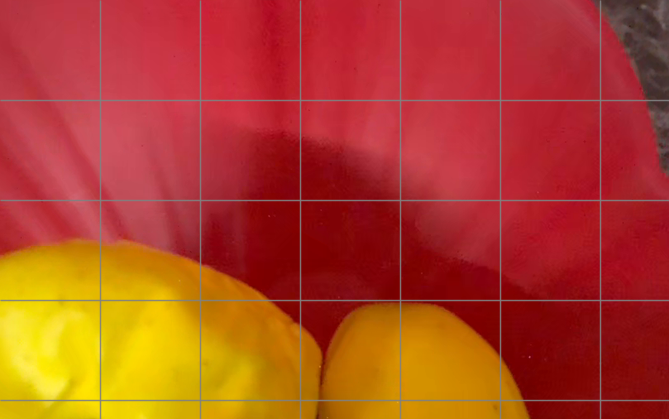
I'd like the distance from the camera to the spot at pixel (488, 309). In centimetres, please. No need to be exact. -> About 13 centimeters from the camera.
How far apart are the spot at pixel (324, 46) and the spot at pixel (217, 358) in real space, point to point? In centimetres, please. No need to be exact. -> It comes to 6 centimeters.
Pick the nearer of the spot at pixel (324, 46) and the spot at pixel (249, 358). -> I'd say the spot at pixel (249, 358).
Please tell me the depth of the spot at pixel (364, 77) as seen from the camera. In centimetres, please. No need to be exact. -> About 12 centimeters.
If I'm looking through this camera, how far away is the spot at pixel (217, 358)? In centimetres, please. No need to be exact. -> The spot at pixel (217, 358) sits about 9 centimeters away.
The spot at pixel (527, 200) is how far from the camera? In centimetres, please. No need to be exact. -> About 11 centimeters from the camera.
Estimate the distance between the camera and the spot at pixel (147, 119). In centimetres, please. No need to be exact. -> The spot at pixel (147, 119) sits about 14 centimeters away.
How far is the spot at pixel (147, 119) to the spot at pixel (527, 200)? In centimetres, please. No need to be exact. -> About 8 centimeters.
